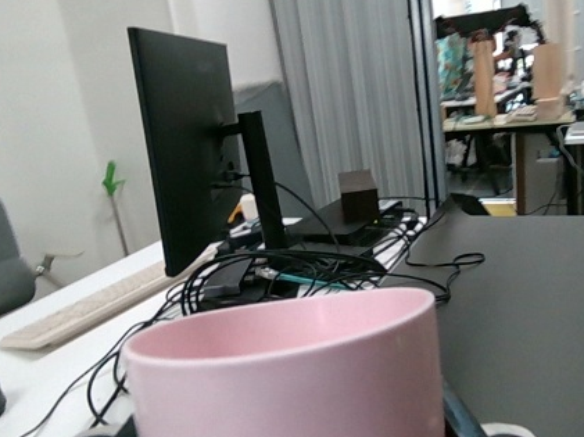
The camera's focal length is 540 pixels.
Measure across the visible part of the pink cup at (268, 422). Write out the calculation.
Real size ≈ 6.2 cm
Edge pixels: (138, 434), (441, 407)
Size in pixels = √((441 − 138)² + (434 − 407)²) = 304 px
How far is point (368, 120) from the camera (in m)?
2.508
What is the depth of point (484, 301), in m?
0.832
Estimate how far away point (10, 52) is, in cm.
215.3
